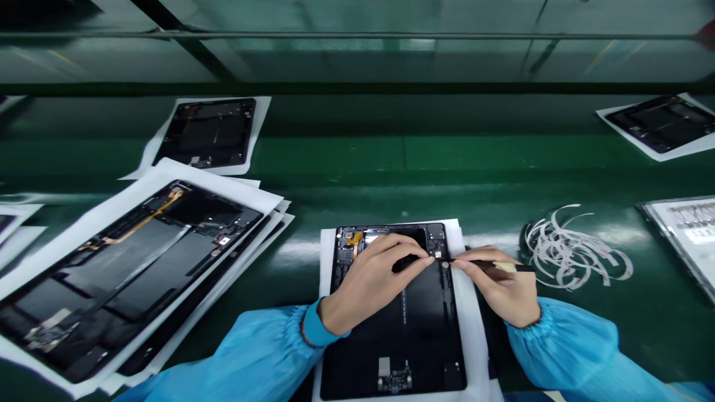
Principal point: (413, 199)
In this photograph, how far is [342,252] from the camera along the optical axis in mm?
243

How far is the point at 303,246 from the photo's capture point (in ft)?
0.87

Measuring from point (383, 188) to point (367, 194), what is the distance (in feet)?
0.10

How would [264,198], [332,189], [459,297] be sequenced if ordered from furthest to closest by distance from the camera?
[332,189] > [264,198] > [459,297]

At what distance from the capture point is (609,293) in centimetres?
24.3

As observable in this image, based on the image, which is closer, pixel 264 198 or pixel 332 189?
pixel 264 198

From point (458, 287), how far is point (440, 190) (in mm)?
190

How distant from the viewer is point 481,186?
0.31m

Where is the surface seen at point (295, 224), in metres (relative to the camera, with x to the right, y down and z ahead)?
(-0.191, 0.053, 0.282)

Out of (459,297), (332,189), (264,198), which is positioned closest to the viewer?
(459,297)

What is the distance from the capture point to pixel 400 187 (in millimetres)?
307

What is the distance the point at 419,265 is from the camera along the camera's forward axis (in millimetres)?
213

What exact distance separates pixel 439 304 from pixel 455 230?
0.12m

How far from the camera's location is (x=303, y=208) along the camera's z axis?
0.29 metres

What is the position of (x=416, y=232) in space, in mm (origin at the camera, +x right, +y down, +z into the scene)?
(6, 63, 253)

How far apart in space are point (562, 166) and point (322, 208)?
459mm

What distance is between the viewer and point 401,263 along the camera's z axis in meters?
0.23

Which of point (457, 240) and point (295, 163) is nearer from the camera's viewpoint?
point (457, 240)

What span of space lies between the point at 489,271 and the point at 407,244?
0.13 meters

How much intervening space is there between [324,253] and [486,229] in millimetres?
247

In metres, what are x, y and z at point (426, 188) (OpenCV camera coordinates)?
(0.023, -0.025, 0.306)

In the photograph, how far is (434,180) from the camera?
0.32 m
